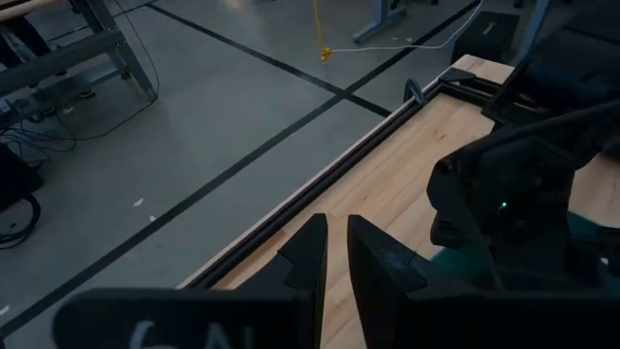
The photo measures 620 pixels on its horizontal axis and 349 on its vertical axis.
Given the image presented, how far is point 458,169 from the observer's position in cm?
23.7

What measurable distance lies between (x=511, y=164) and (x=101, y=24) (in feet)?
8.67

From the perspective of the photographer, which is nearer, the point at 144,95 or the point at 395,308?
the point at 395,308

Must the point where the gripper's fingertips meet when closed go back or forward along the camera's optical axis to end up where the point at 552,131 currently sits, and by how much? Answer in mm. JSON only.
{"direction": "forward", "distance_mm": 116}

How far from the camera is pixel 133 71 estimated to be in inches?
92.07

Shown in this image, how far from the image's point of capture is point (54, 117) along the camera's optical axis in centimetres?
245.4

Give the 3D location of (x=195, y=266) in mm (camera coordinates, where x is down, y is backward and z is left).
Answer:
(408, -1436, 538)

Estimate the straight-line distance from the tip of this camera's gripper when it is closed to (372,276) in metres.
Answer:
0.03

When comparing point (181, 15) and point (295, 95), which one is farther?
point (181, 15)

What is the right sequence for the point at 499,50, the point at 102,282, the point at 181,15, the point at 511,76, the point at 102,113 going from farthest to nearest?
the point at 181,15
the point at 102,113
the point at 499,50
the point at 102,282
the point at 511,76

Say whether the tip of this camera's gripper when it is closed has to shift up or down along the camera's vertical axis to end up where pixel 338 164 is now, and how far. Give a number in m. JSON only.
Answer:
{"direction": "up", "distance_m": 0.044}

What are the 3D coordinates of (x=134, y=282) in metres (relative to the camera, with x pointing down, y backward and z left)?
(0.480, -1.418, 0.812)

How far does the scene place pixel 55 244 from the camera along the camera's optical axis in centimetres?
162.0

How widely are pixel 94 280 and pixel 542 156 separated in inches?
69.93

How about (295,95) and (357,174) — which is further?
(295,95)

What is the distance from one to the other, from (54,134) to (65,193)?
721mm

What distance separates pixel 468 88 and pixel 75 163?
2349 millimetres

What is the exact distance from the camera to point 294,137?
6.423 ft

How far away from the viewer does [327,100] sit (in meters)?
2.18

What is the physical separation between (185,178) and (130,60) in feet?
3.79

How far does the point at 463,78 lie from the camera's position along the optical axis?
722 mm

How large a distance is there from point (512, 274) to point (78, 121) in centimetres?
291.9

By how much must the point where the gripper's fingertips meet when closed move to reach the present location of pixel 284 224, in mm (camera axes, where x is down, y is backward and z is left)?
(61, -424, 58)

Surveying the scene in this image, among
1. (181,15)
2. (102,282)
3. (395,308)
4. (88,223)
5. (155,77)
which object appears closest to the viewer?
(395,308)

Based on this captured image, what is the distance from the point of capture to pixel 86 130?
7.518ft

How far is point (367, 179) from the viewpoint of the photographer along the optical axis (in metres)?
0.58

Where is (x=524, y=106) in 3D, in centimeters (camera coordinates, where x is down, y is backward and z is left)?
(-6.2, -27.1, -18.5)
